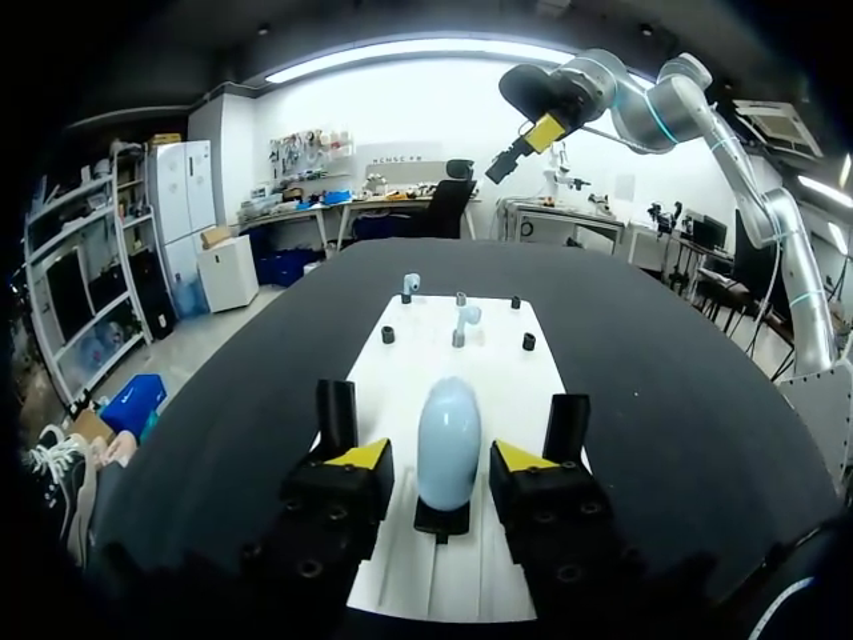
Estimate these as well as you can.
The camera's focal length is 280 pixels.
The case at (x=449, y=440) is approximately 0.023 meters in width.
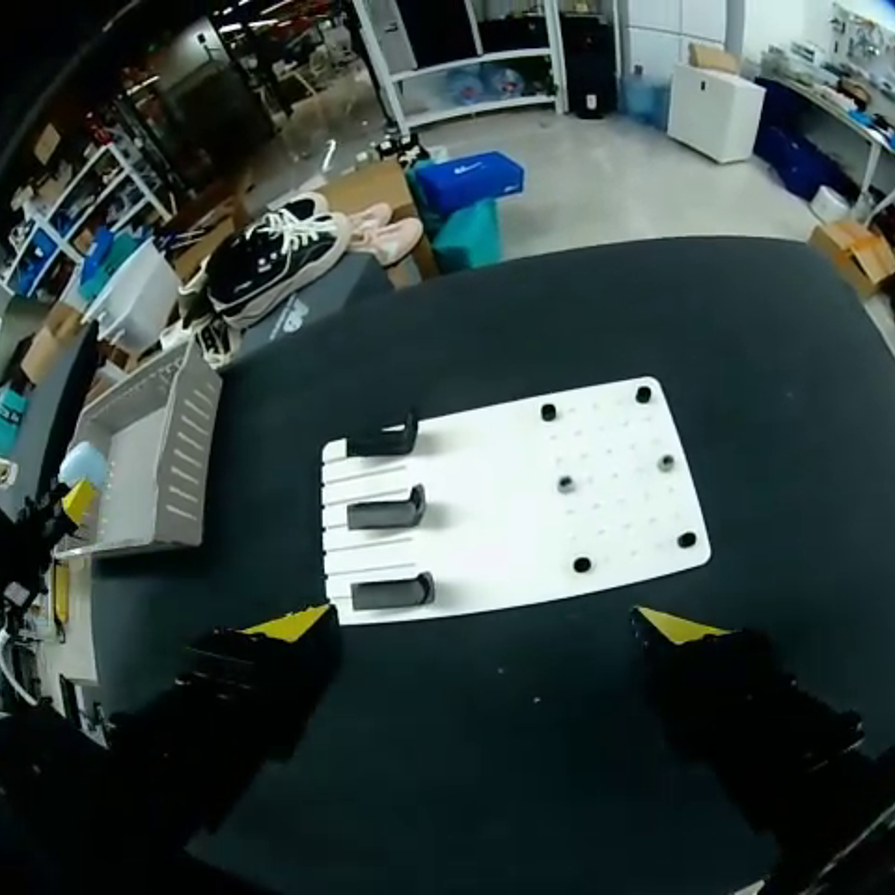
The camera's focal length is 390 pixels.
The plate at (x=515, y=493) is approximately 0.158 meters in width.
